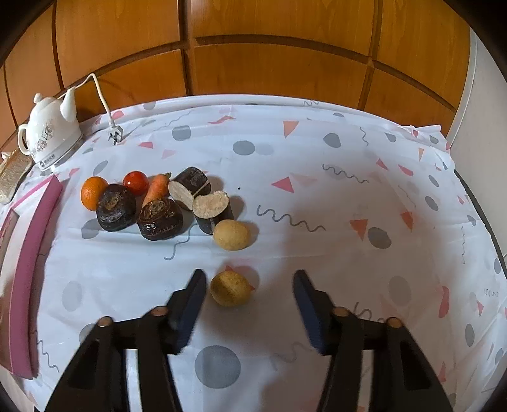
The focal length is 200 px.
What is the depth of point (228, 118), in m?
0.31
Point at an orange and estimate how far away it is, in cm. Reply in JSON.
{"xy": [95, 185], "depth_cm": 15.7}
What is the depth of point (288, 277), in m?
0.14
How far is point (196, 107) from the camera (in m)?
0.33
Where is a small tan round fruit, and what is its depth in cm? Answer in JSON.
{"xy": [231, 235], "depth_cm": 14.6}
